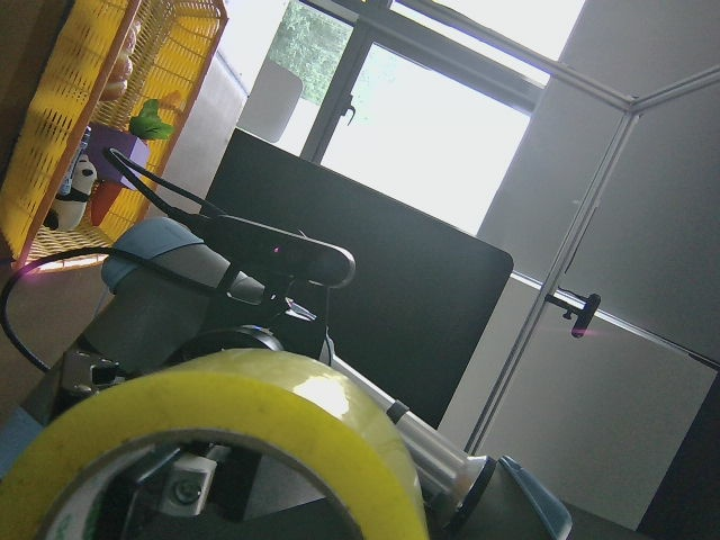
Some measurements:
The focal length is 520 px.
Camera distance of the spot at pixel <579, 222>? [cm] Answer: About 134.6 centimeters.
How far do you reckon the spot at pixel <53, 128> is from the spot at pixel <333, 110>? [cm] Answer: Close to 237.4 centimeters.
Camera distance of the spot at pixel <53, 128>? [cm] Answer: About 52.7 centimeters from the camera.
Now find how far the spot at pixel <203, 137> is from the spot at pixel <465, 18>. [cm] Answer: It's about 70.9 centimeters.
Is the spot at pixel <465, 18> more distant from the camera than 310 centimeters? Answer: No.
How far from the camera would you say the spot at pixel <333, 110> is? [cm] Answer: Depth: 278.4 centimeters.
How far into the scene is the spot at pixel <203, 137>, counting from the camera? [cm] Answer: Estimated at 113.8 centimeters.
